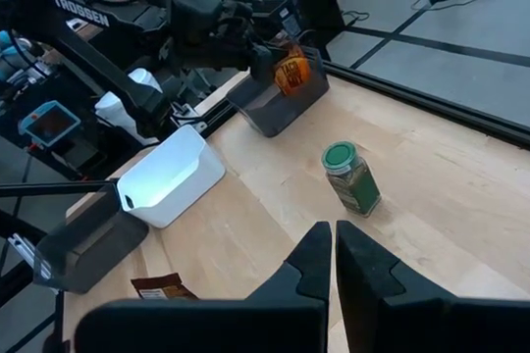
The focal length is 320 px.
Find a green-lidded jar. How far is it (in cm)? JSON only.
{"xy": [348, 172], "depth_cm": 37.8}
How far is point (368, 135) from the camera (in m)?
0.54
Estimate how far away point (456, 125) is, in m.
0.47
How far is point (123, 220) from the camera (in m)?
0.59
